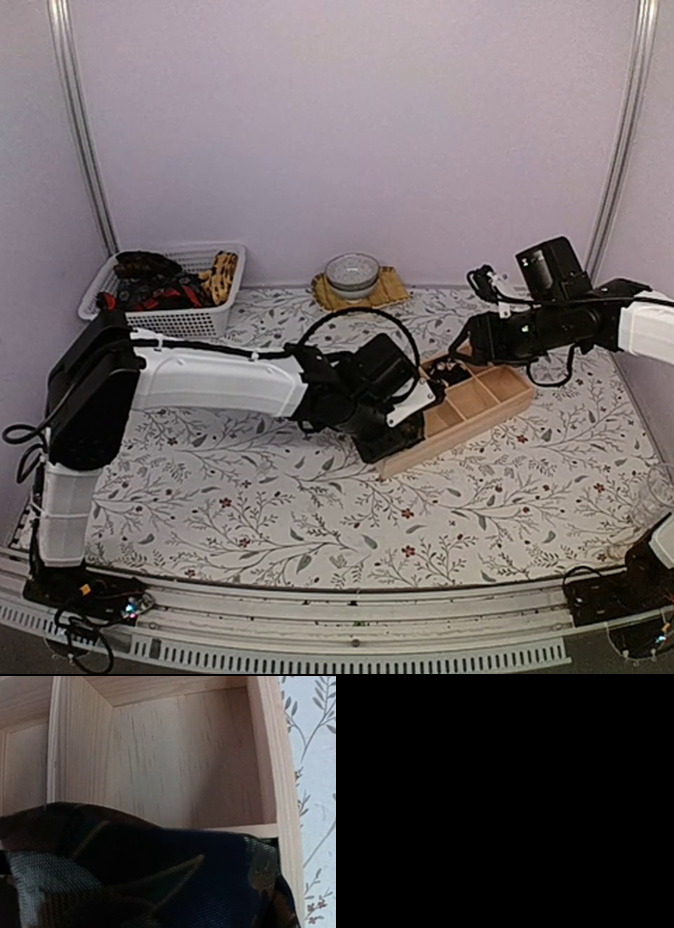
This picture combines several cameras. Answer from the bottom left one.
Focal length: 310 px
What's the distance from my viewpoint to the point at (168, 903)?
4.7 centimetres.
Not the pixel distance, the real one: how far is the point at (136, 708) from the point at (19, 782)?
8.0 centimetres.
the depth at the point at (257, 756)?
13.5 centimetres.
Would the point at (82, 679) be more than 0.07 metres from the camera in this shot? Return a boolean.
True
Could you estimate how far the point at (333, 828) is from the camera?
12.8 centimetres.
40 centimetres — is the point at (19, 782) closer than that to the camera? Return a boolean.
True
